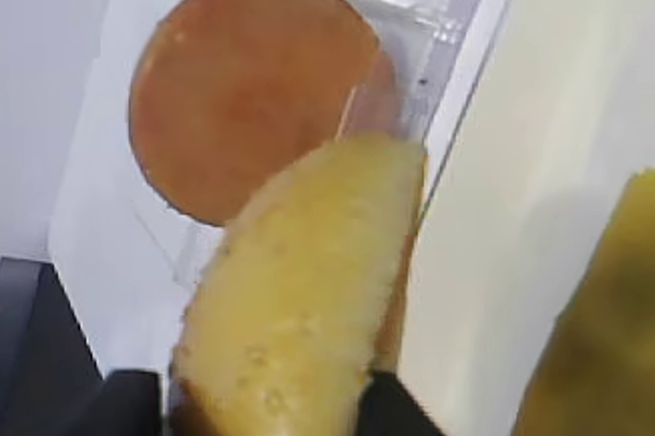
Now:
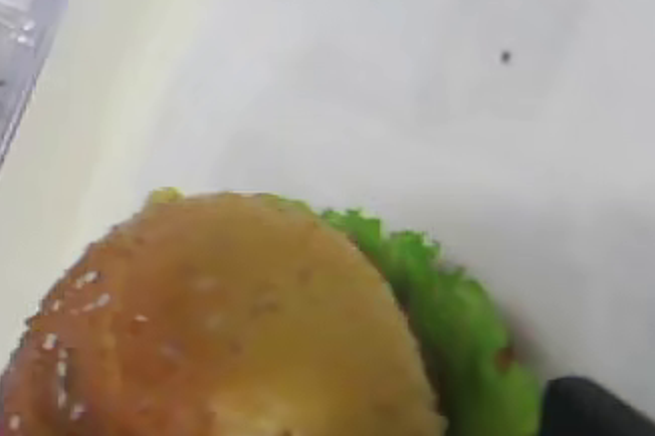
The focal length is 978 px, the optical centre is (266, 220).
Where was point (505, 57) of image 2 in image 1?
out of view
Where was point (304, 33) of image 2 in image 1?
out of view
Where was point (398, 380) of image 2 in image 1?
out of view
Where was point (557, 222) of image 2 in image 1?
out of view
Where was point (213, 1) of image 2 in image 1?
out of view
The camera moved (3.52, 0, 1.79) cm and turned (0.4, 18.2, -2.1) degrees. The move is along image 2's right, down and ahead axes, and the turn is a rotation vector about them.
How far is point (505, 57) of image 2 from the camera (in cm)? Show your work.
In image 1: out of view, so can't triangulate
Depth ≈ 18.9 cm
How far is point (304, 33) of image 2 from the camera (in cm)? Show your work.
In image 1: out of view, so can't triangulate
Depth ≈ 23.1 cm
